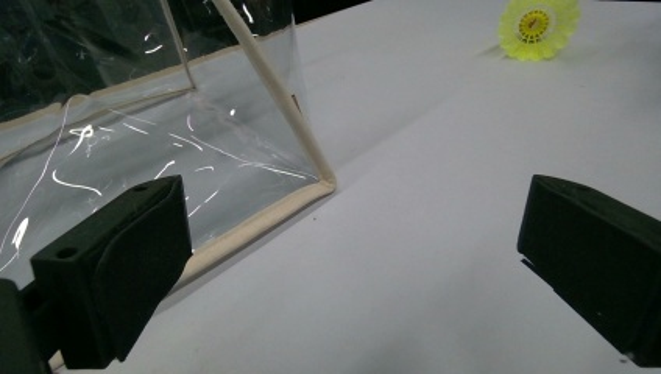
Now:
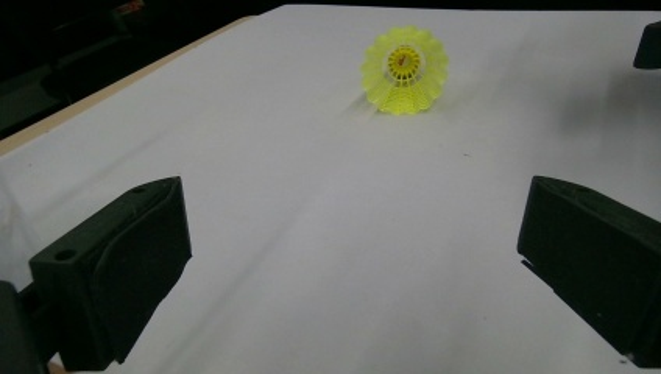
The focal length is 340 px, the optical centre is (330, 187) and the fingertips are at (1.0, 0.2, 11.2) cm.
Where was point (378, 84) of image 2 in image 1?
[510, 37]
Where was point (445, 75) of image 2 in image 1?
[573, 29]
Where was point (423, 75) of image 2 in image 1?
[550, 34]
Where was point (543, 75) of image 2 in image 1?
out of view
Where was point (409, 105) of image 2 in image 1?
[534, 54]
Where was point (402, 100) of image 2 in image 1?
[529, 51]
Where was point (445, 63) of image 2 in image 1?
[576, 18]
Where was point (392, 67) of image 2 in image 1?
[521, 28]
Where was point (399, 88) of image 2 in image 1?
[526, 44]
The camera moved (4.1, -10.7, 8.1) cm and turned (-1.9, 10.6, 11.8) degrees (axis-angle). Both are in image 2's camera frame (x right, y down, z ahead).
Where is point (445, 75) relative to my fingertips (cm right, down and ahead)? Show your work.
In image 1: (573, 29)
Lens distortion: small
With the camera's turn undone = (573, 29) rotated by (1.9, -10.6, -11.8) degrees = (458, -6)
Shift in y = -6 - 75 = -81 px
Pixels from centre = -6 - 187 = -193 px
Depth = (focal length * move down - pixels from centre * move ahead) / shift = (340 * (-10.7) - (-193) * 8.1) / (-81) = (-3638 - (-1563.3)) / (-81) = -2074.7 / (-81) = 25.6 cm
Right of the camera = (x - centre x) * depth / focal length = (445 - 330) * 25.6 / 340 = 8.7 cm
Down from the camera = (y - centre y) * depth / focal length = (75 - 187) * 25.6 / 340 = -8.4 cm
Offset = (right, down, depth) - fingertips = (8.7, -8.4, 25.6) - (1.0, 0.2, 11.2) = (7.7, -8.6, 14.4) cm
Would closing now pinch that exact spot? no
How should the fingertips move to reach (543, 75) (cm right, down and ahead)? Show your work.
In image 1: out of view, so can't triangulate
Estimated depth ≈ 28.6 cm
Right of the camera ≈ 18.1 cm
Down from the camera ≈ -9.5 cm
Offset = (right, down, depth) - fingertips = (18.1, -9.5, 28.6) - (1.0, 0.2, 11.2) = (17.1, -9.7, 17.4) cm
Would closing now pinch that exact spot? no
